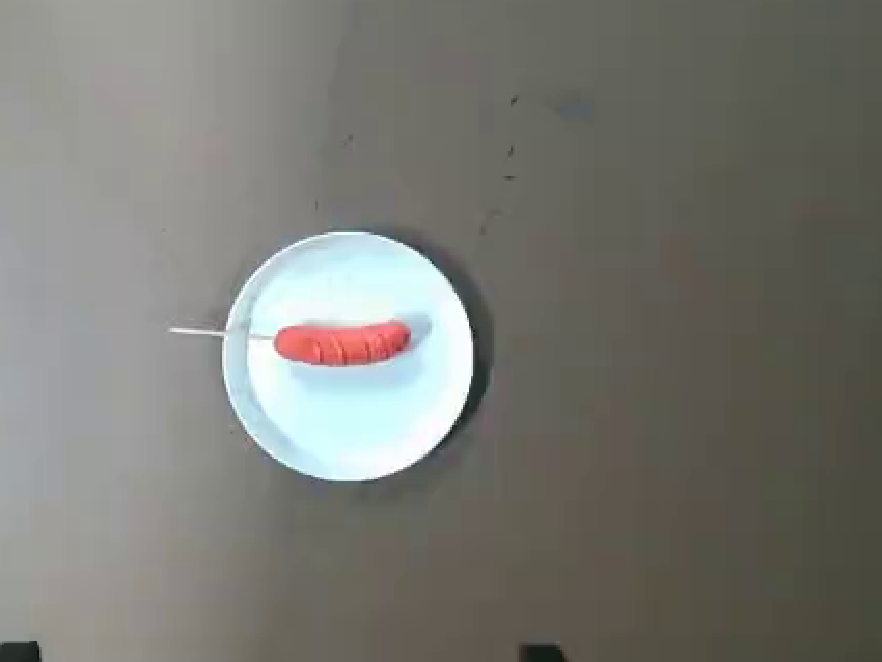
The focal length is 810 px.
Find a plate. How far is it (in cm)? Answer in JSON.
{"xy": [339, 424], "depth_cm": 61.2}
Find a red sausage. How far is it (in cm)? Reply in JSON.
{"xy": [312, 345], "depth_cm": 57.8}
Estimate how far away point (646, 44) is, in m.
0.57
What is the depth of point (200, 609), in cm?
63.5
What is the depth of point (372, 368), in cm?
60.4
